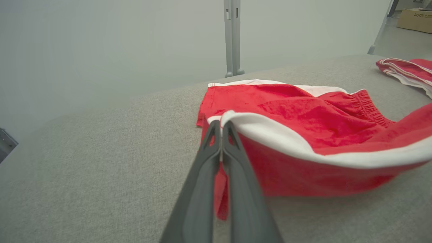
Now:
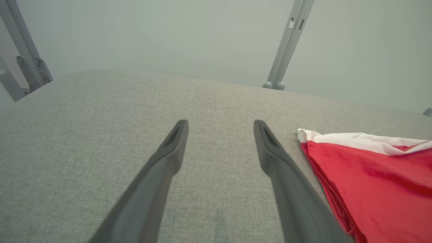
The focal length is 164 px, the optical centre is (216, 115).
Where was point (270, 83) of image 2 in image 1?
[231, 73]
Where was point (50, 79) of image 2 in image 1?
[16, 143]
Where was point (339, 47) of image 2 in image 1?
[275, 21]
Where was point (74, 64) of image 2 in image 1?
[36, 120]
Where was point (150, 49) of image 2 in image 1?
[107, 79]
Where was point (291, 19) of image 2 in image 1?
[227, 11]
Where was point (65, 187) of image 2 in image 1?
[70, 219]
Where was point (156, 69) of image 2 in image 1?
[120, 96]
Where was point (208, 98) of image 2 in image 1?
[174, 103]
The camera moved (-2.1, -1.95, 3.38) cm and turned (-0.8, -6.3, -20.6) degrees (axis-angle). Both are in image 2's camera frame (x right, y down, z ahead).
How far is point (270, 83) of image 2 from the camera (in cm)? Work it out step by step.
Same point in image 1: (231, 73)
Lens distortion: small
Without the rotation = (231, 73) rotated by (0.8, 6.3, 20.6) degrees = (264, 81)
Parallax in x = 264 - 270 = -6 px, too small to triangulate
Depth by eye ≈ 71.6 cm
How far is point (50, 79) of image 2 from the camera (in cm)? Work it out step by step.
Same point in image 1: (16, 143)
Lens distortion: too large to triangulate
Depth by eye ≈ 64.6 cm
